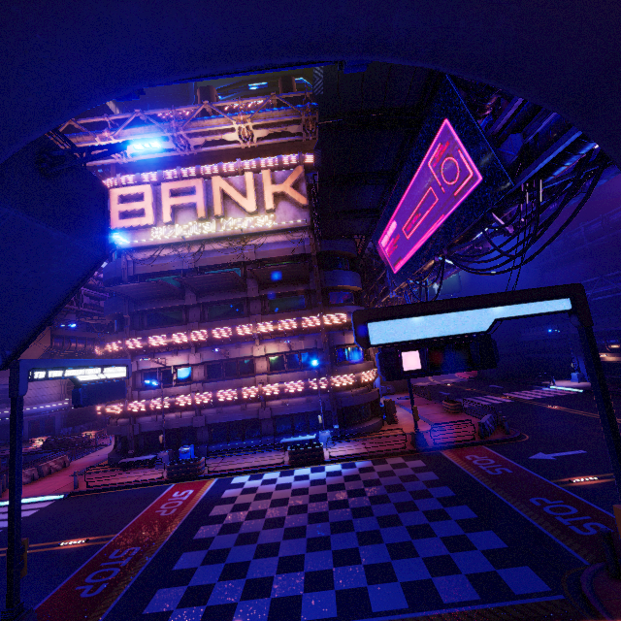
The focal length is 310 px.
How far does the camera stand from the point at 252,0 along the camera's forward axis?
4895mm

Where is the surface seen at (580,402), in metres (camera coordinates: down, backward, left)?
(7.81, -26.44, -23.01)

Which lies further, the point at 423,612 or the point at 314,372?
the point at 314,372

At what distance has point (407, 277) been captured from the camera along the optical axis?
813 inches

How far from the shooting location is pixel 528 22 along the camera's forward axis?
4.75 meters

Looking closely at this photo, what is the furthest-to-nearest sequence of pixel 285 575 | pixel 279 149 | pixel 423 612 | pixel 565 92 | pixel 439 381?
pixel 439 381
pixel 279 149
pixel 285 575
pixel 423 612
pixel 565 92

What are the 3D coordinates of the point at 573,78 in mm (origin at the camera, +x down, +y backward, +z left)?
(-3827, -5113, -4338)

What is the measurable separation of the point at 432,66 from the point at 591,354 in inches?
273

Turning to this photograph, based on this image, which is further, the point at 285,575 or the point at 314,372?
the point at 314,372

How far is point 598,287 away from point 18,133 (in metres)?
42.6

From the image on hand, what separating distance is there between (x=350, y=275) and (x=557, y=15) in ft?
70.6

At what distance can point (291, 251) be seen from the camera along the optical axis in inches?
1000

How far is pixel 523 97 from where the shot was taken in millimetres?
5750

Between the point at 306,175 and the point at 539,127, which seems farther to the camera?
the point at 306,175

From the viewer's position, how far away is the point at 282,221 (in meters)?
24.7

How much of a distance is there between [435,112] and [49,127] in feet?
38.1

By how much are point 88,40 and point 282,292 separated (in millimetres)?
20275

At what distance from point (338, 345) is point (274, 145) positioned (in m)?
19.2

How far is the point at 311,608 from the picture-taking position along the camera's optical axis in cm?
820

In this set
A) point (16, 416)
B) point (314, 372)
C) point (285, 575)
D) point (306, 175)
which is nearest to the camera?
point (16, 416)

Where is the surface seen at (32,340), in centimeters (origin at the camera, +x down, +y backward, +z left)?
(99, -1035, 927)

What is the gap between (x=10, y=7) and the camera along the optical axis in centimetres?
425

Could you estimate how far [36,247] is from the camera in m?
8.52
